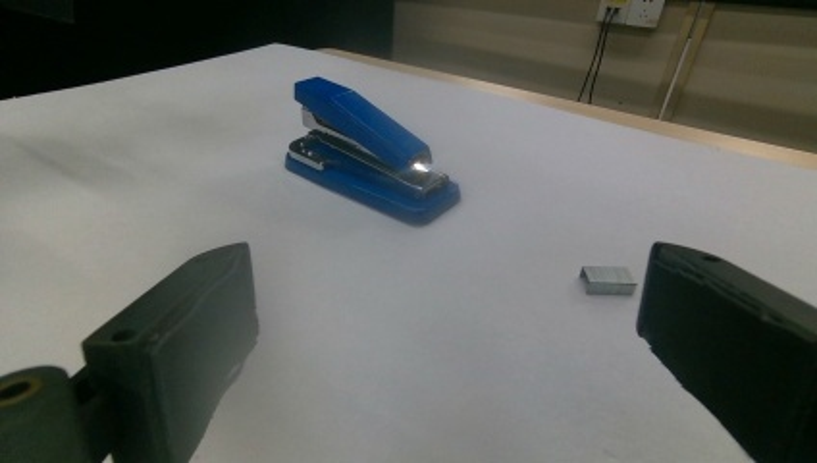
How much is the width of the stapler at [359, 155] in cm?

about 5.8 cm

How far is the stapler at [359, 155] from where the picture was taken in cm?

about 28.3 cm

